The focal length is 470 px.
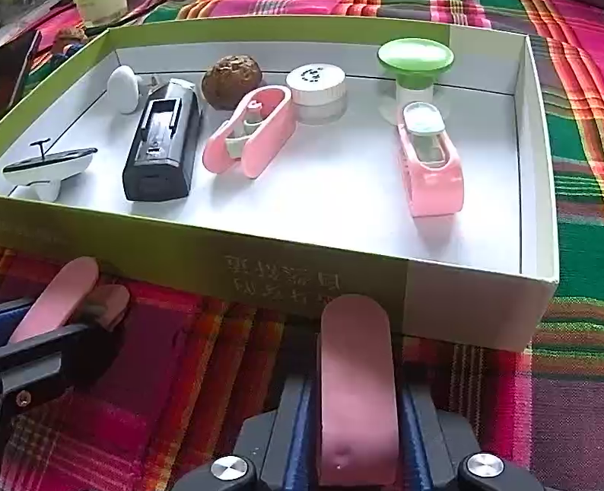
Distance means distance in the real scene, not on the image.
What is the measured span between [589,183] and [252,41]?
0.180m

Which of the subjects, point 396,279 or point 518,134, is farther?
point 518,134

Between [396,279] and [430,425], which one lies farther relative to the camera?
[396,279]

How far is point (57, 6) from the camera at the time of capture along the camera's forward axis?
0.483 meters

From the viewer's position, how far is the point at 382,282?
11.7 centimetres

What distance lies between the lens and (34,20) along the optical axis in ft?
1.524

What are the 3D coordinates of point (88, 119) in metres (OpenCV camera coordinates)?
(-0.125, -0.073, 0.246)

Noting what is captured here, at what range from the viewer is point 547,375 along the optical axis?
0.120m

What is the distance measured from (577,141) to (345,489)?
179mm

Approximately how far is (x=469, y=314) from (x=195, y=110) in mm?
155

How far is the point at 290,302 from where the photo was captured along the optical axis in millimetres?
137

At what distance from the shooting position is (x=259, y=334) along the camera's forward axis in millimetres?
143

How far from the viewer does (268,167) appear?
0.194 meters

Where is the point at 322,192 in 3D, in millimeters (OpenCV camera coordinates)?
(8, -20, 179)

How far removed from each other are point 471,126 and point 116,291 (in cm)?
16.1

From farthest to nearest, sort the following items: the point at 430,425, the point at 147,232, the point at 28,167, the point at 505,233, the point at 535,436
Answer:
the point at 28,167 → the point at 505,233 → the point at 147,232 → the point at 535,436 → the point at 430,425

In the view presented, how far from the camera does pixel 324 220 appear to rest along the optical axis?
0.170 meters

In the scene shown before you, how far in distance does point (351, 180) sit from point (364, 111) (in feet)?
0.155

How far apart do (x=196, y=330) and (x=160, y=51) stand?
18.5 centimetres

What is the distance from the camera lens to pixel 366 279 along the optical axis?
0.118 metres

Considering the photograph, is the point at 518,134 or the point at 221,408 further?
the point at 518,134

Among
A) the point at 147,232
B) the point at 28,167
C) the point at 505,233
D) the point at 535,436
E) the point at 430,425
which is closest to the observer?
the point at 430,425

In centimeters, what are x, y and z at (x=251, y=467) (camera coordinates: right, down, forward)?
(-1.0, 4.0, 7.8)
